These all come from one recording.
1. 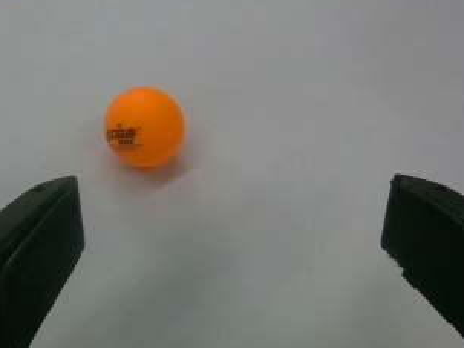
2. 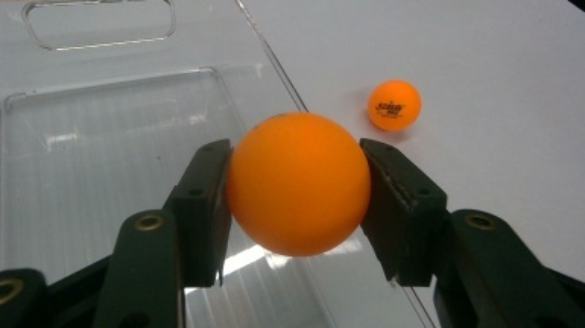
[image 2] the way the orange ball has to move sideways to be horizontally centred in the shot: left.
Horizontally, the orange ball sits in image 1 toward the left.
